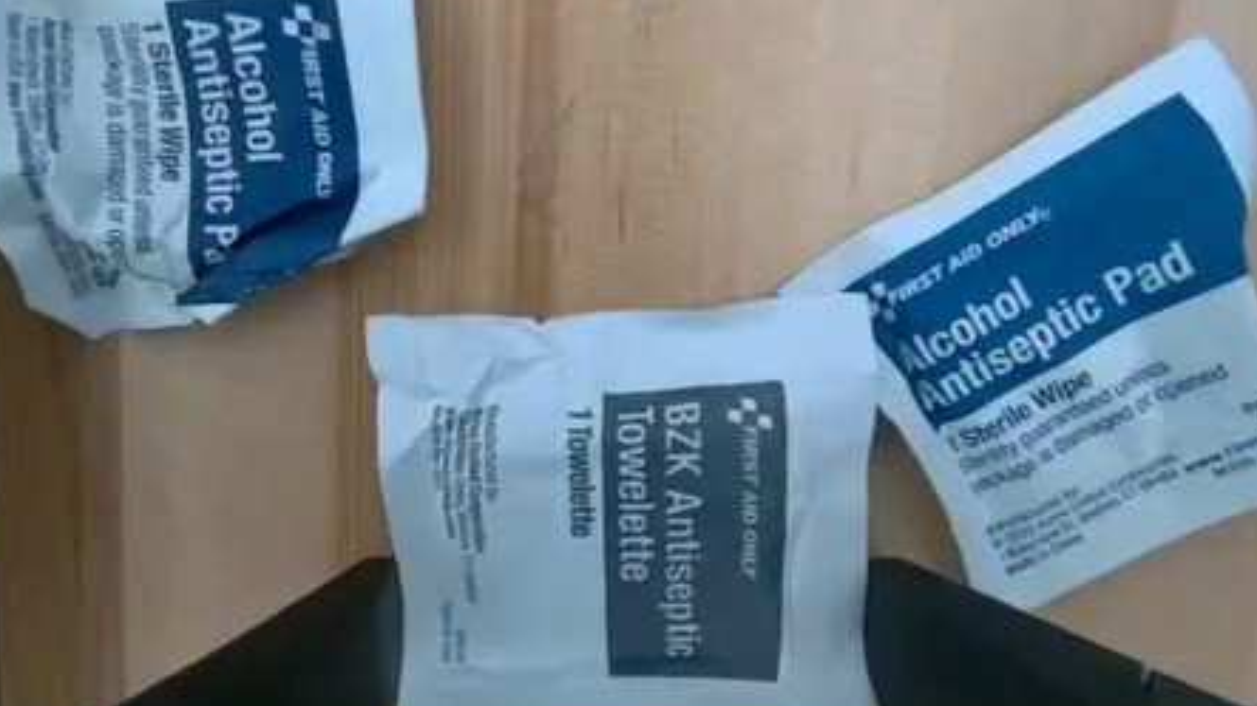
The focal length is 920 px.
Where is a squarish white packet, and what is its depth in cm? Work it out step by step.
Position in the image: (1091, 398)
Opposite edges: (998, 162), (1207, 526)
Apparent span = sqrt((1207 - 998)**2 + (526 - 162)**2) = 420 px
Physical span ~ 4.7 cm
Depth = focal length * physical span / apparent span = 920 * 4.7 / 420 = 10.3 cm
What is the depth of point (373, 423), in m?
0.105
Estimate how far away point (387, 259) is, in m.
0.102
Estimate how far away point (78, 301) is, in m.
0.099
